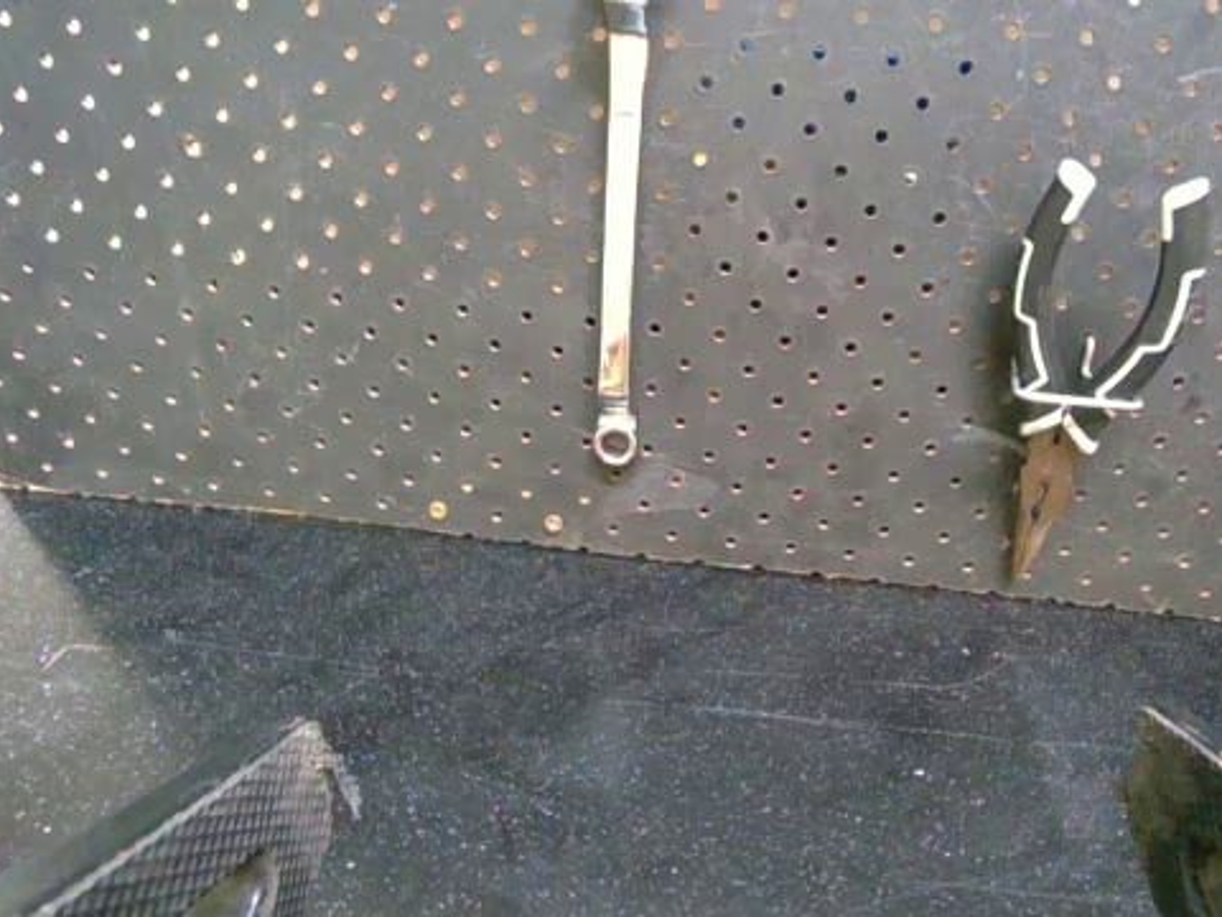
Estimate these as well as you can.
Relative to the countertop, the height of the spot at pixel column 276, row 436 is 4 cm.
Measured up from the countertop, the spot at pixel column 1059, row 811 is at 0 cm.
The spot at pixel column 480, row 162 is 16 cm above the countertop.
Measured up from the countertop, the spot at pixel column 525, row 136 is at 17 cm.
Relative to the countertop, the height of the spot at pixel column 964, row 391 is 9 cm.
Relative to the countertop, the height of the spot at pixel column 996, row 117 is 19 cm.
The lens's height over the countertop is 23 cm.
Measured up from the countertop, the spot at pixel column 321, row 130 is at 17 cm.
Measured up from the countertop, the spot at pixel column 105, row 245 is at 12 cm.
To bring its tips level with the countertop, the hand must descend 15 cm.
